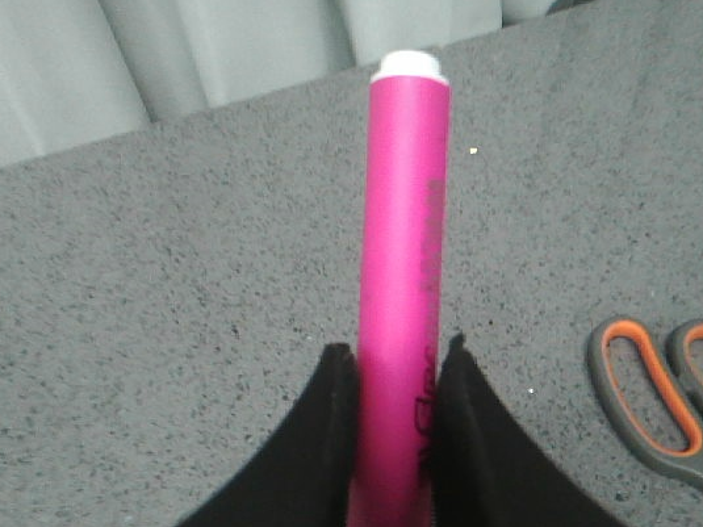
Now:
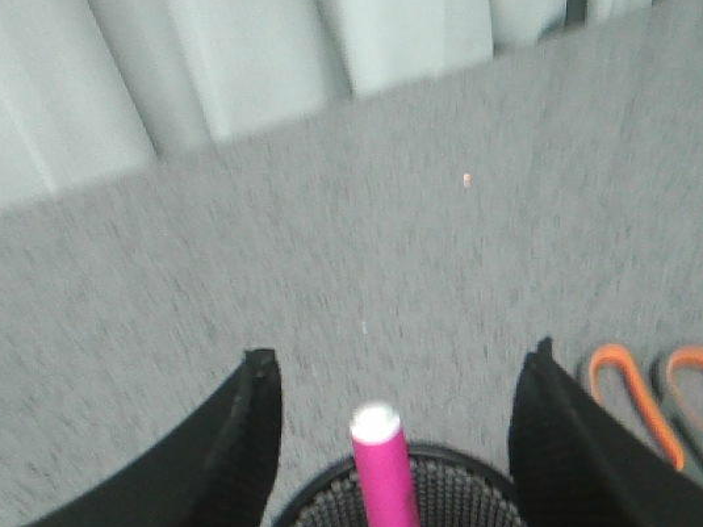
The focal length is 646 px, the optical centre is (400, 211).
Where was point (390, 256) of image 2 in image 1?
hidden
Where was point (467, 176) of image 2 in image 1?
[474, 148]
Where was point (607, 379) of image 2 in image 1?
[620, 353]
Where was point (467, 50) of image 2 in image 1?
[474, 23]
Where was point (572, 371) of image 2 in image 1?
[581, 345]
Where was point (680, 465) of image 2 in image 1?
[698, 442]
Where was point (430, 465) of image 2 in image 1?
hidden
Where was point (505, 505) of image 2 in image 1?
hidden
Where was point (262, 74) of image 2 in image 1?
[261, 37]
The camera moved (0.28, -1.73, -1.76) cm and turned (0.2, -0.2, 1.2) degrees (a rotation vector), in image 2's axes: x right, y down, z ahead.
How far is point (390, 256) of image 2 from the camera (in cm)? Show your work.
Same point in image 1: hidden, so can't triangulate
Estimated depth: about 38.5 cm
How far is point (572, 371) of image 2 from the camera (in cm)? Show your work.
Same point in image 1: (581, 345)
Lens distortion: small
Corrected for the turn = (581, 345) rotated by (-0.2, 0.2, -1.2) degrees = (586, 344)
Disparity in y = 344 - 371 = -27 px
Pixels from centre = 344 - 211 = 133 px
Depth = (focal length * move down - pixels from centre * move ahead) / disparity = (646 * (-1.73) - 133 * (-1.76)) / (-27) = (-1117.58 - (-234.08)) / (-27) = -883.5 / (-27) = 32.7 cm
